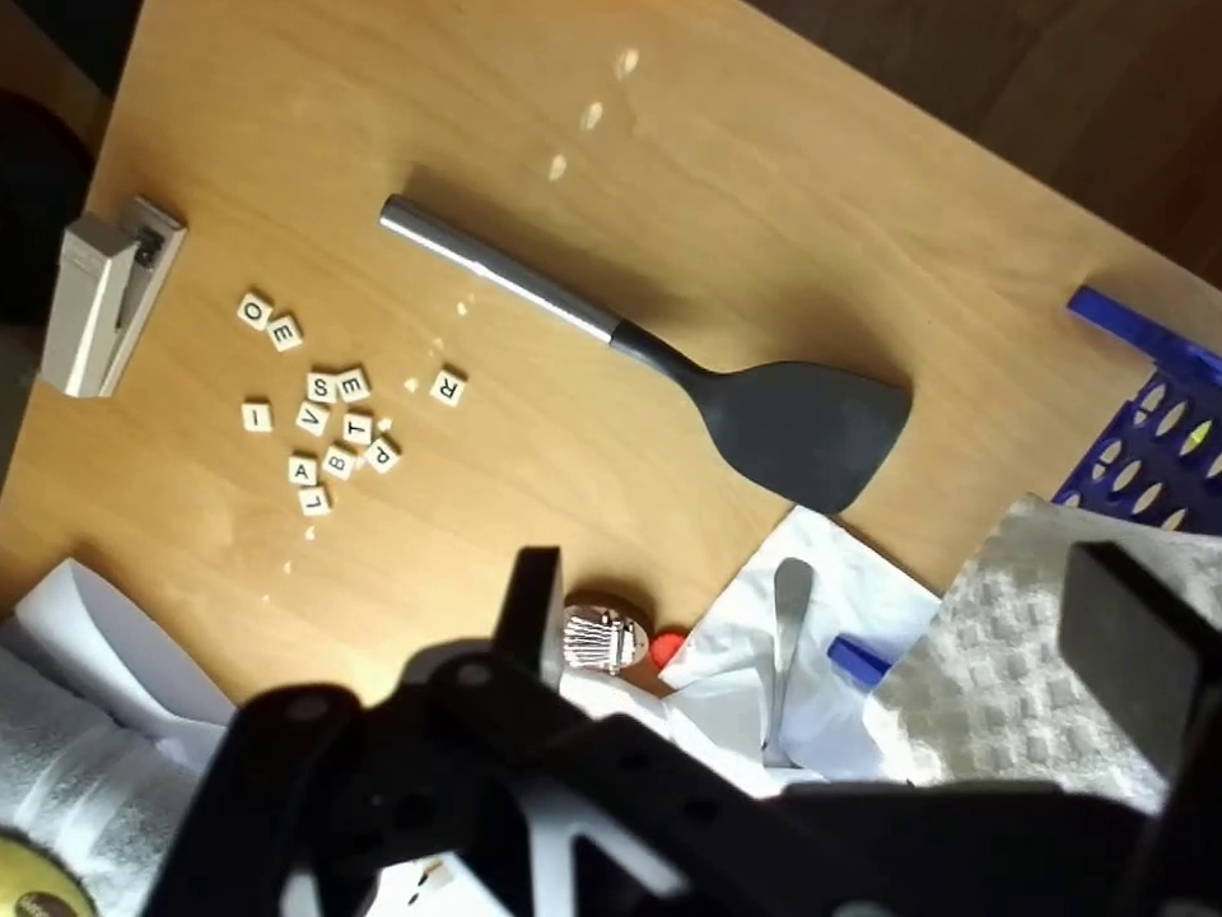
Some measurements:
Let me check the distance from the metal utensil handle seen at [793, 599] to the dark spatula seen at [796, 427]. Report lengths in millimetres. Around 128 mm, point to point.
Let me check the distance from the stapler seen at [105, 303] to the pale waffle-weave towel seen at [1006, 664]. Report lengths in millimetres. Around 554 mm, point to point.
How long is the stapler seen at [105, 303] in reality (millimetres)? I make the stapler seen at [105, 303] about 137 mm.
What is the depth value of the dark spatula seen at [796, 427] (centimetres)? Looks like 55.5 cm.
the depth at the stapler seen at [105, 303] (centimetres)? It's 58.1 cm away.
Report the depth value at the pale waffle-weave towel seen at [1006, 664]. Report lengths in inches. Close to 15.1 in.
